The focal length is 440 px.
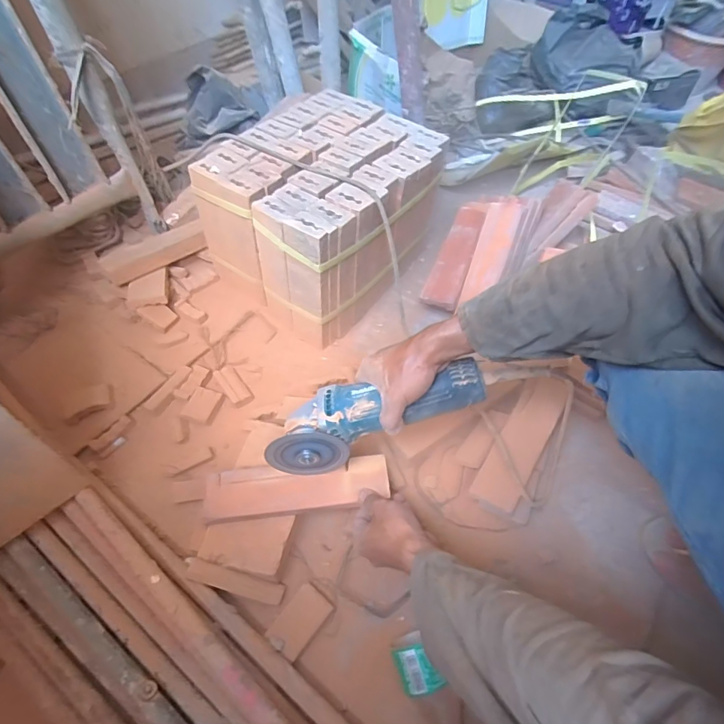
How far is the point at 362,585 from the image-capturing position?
0.558 metres

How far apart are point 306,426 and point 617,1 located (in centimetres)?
177.1

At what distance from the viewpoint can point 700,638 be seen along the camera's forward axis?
0.513 m

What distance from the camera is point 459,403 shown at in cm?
49.9

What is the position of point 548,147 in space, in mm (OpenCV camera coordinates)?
(429, -493, 1005)

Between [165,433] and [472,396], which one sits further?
[165,433]

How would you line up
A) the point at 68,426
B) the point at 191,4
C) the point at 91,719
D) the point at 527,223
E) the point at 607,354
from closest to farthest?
1. the point at 607,354
2. the point at 91,719
3. the point at 68,426
4. the point at 527,223
5. the point at 191,4

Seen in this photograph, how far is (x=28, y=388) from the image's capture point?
0.677 m

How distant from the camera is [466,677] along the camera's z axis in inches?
11.54

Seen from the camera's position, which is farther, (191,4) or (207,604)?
(191,4)

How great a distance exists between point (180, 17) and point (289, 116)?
33.20 inches

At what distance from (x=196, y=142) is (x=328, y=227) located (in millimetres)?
610

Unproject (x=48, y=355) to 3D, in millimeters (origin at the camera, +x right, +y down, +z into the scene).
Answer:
(-518, -11, 722)

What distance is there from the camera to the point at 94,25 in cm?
101.5

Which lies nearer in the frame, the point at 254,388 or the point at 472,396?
the point at 472,396

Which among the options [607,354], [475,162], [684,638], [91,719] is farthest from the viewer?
[475,162]

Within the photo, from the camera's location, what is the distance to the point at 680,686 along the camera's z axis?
0.229m

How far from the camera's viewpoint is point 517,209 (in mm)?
719

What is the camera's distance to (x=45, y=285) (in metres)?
0.810

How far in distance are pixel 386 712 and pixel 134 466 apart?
0.447m

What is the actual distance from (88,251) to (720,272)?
97.3 cm

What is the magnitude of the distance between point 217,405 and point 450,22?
120.7 centimetres

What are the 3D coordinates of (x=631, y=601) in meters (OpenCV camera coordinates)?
(0.335, 0.299, 0.545)
